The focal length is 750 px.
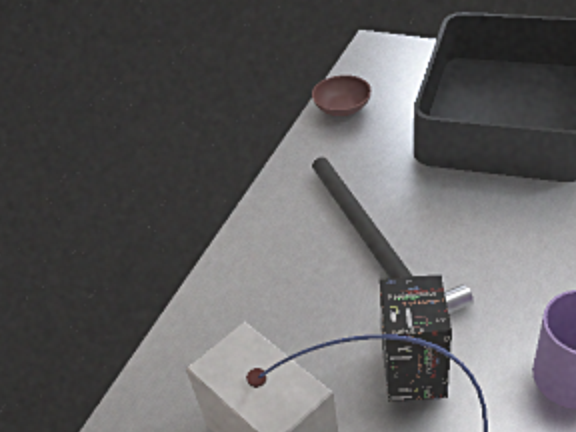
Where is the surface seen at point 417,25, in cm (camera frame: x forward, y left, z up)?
(249.0, -42.0, 62.1)

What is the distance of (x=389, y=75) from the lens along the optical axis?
125.9 centimetres

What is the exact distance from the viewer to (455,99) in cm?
118.6

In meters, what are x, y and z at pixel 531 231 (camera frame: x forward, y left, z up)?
(0.974, -0.311, -0.020)

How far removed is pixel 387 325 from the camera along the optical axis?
29.24 inches

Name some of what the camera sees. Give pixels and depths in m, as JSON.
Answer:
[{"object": "bin", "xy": [513, 89], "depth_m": 1.187}, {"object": "box", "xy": [421, 319], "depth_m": 0.743}]

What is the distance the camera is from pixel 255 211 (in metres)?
1.060

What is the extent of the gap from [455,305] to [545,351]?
0.133 metres

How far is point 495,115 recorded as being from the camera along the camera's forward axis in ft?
3.761

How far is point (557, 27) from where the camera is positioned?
3.854 ft

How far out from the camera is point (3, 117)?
239.4 centimetres

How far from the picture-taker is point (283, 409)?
0.698 m
